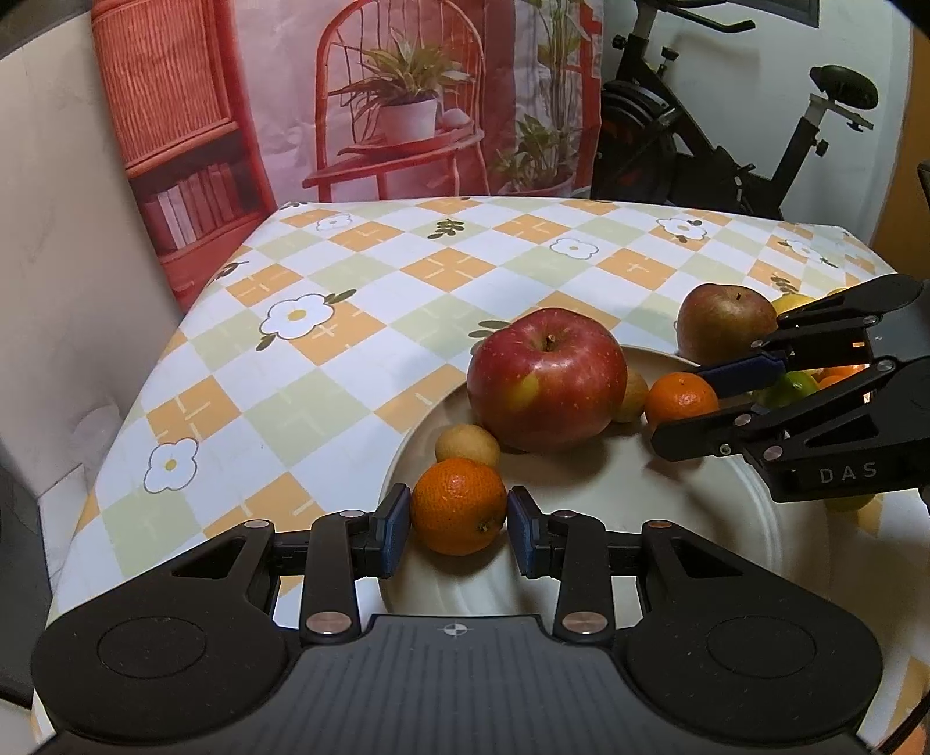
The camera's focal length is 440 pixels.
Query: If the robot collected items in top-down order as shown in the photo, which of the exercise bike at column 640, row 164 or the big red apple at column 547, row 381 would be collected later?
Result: the big red apple
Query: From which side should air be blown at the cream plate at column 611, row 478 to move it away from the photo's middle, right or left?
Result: left
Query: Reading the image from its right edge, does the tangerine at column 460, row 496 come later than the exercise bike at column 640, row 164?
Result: yes
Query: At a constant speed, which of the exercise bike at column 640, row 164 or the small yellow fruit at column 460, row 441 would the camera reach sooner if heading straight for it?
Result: the small yellow fruit
